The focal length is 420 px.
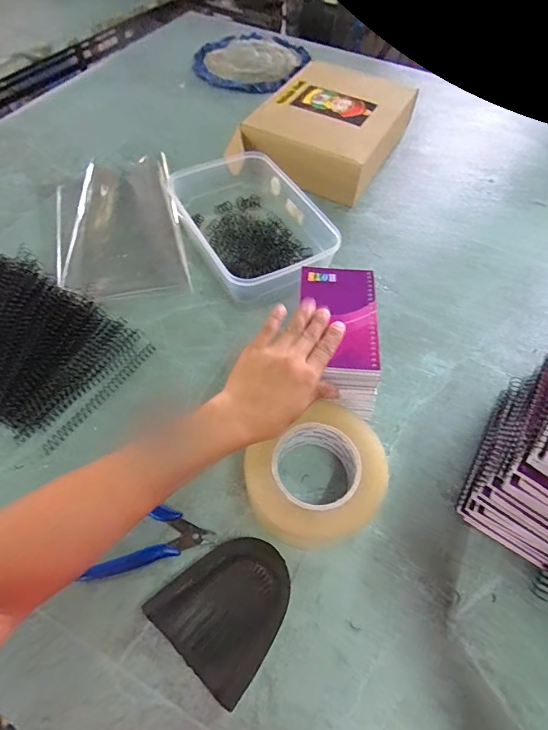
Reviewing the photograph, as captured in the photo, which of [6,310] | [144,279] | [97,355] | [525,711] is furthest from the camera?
[144,279]

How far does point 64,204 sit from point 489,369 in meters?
0.648

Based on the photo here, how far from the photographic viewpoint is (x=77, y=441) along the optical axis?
44.2 centimetres

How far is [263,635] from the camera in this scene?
331mm

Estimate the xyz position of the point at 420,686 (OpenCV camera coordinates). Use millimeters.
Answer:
(118, 259, 336)

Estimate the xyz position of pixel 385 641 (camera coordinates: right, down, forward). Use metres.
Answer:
(0.094, 0.233, 0.352)

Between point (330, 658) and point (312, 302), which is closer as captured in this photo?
point (330, 658)

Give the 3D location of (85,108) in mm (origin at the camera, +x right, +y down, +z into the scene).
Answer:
(-360, -489, 796)

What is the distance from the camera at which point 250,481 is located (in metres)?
0.369

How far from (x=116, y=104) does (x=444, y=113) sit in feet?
2.191

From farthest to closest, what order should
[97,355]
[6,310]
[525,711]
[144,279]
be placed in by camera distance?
1. [144,279]
2. [97,355]
3. [6,310]
4. [525,711]

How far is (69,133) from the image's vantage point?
74.8 cm

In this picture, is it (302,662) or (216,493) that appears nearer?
(302,662)

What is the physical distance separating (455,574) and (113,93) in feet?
3.298

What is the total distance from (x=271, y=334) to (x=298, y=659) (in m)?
0.274

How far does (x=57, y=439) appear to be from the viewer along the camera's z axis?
43.6 cm

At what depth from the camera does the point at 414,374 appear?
49.8 cm

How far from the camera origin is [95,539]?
281 millimetres

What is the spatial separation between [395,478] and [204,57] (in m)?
1.036

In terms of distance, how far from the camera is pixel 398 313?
0.546m

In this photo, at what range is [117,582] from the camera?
0.367 meters

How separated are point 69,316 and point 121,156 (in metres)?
0.381

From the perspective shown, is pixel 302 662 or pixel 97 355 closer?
pixel 302 662
